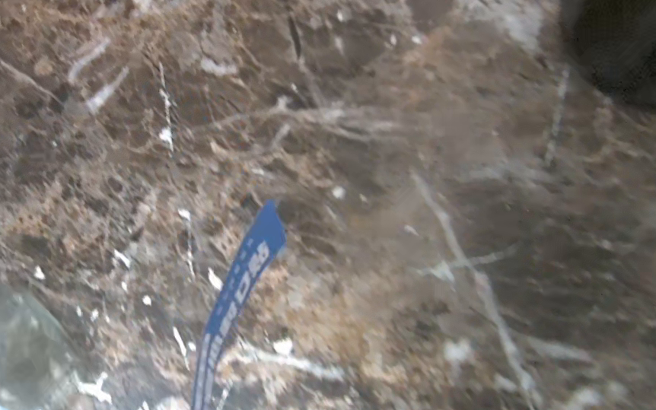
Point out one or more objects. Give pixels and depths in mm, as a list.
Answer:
- blue label strip (219, 323): 192 mm

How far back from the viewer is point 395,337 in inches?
7.47

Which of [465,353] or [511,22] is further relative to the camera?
[511,22]

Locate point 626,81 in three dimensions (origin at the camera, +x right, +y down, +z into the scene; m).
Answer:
(0.089, -0.033, 0.189)

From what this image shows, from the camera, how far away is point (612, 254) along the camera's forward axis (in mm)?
192

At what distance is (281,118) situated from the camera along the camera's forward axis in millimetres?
207

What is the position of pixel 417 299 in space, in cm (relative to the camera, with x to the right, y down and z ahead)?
(3.1, 3.3, 19.2)

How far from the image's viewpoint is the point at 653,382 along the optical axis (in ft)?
0.604

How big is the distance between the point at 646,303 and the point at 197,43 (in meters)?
0.183

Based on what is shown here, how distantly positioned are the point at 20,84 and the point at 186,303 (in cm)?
12.0

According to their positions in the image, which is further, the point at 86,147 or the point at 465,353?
the point at 86,147

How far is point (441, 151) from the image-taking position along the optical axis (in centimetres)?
20.1

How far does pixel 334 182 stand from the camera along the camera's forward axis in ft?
0.660

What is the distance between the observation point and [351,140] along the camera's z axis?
0.204m

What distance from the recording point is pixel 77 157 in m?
0.209

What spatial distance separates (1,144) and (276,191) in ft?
0.415

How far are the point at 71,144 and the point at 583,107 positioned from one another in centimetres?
19.3
